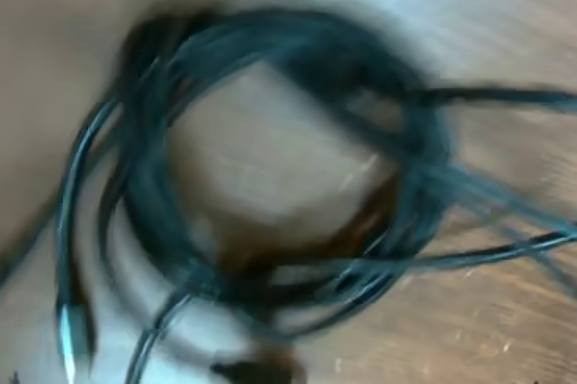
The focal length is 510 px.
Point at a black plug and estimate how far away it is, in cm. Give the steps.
Pixel: (269, 381)
Endpoints: (228, 381), (304, 381)
Apparent span = 304 − 228 = 76 px
Real span ≈ 3.0 cm
Distance = focal length × real span / apparent span = 510 × 3.0 / 76 = 20.1 cm
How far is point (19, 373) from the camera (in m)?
0.192
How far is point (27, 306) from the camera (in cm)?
18.3
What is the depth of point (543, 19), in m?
0.165
